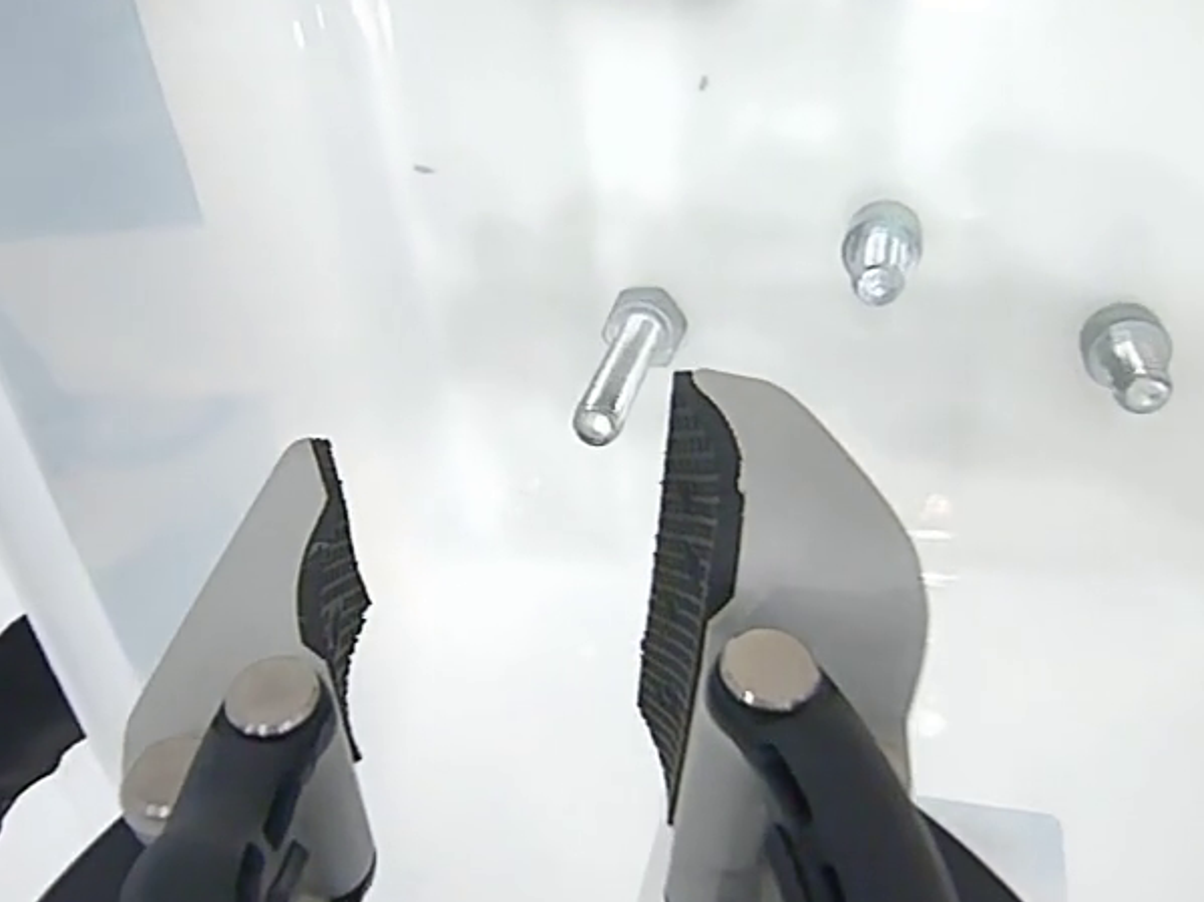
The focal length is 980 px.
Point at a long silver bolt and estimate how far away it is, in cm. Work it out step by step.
Position in the image: (650, 324)
Opposite edges: (598, 445), (660, 290)
Size in pixels = √((660 − 598)² + (445 − 290)²) = 167 px
True size ≈ 3.0 cm
Distance = focal length × true size ÷ size in pixels = 980 × 3.0 ÷ 167 = 17.6 cm
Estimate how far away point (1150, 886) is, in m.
0.22
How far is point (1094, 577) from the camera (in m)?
0.18
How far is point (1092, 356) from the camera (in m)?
0.15
